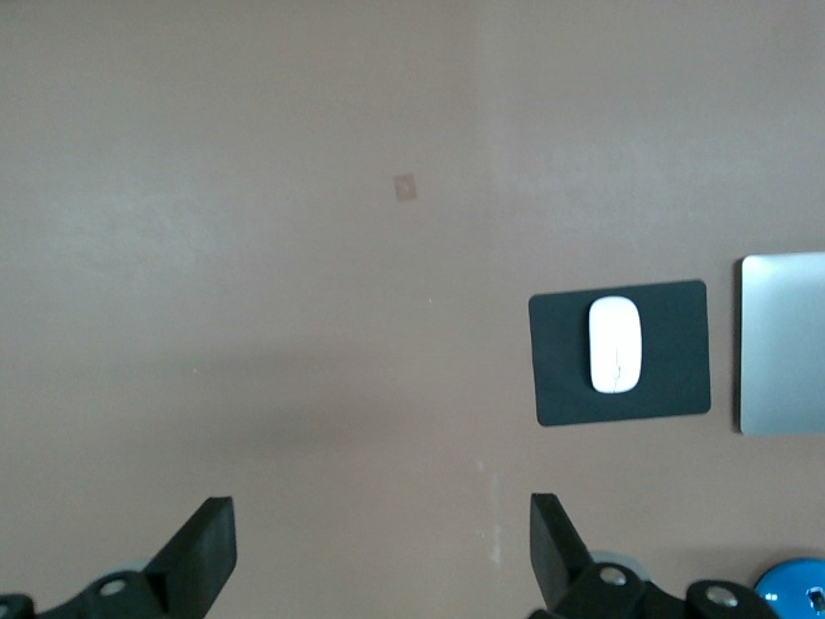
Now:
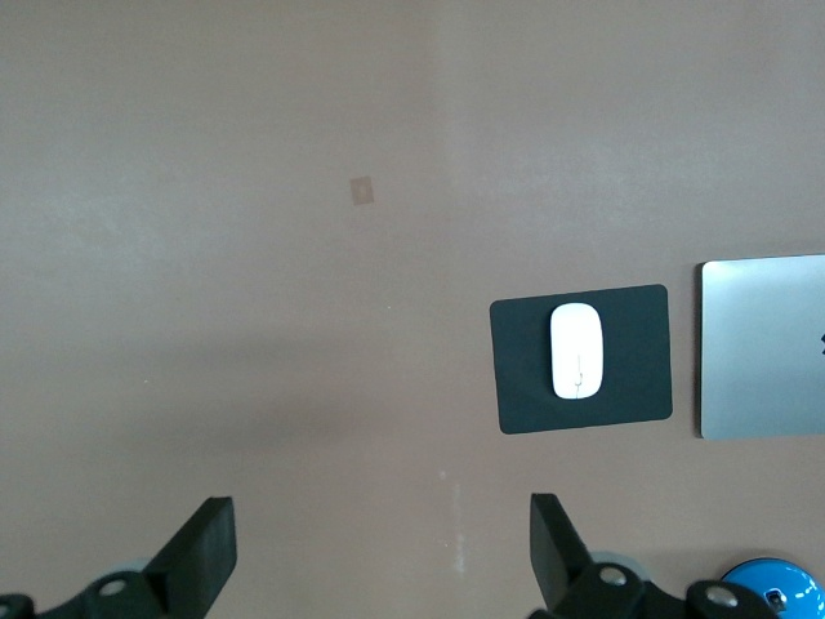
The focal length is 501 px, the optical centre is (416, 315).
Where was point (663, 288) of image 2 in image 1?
[702, 283]
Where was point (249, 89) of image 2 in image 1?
[298, 90]
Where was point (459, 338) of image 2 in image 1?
[498, 331]
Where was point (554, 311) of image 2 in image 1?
[593, 305]
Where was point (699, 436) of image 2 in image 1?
[738, 432]
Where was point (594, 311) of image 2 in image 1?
[633, 305]
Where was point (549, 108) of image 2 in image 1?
[589, 107]
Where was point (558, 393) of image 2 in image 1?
[596, 387]
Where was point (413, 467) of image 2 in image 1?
[451, 458]
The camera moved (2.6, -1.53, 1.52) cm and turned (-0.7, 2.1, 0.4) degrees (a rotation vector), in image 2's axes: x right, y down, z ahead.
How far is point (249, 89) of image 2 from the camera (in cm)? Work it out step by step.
Same point in image 1: (298, 90)
Lens distortion: small
Corrected for the turn = (298, 90) rotated by (0.7, -2.1, -0.4) degrees = (276, 81)
Parallax in x = 276 - 249 = 27 px
Pixels from centre = 276 - 416 = -140 px
Depth = (focal length * move right - pixels from centre * move ahead) / parallax = (501 * 2.6 - (-140) * 1.52) / 27 = (1302.6 - (-212.8)) / 27 = 1515.4 / 27 = 56.1 cm
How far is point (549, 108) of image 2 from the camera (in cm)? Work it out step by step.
Same point in image 1: (589, 107)
Lens distortion: small
Corrected for the turn = (589, 107) rotated by (0.7, -2.1, -0.4) degrees = (568, 101)
Parallax in x = 568 - 549 = 19 px
Pixels from centre = 568 - 416 = 152 px
Depth = (focal length * move right - pixels from centre * move ahead) / parallax = (501 * 2.6 - 152 * 1.52) / 19 = (1302.6 - 231.04) / 19 = 1071.56 / 19 = 56.4 cm
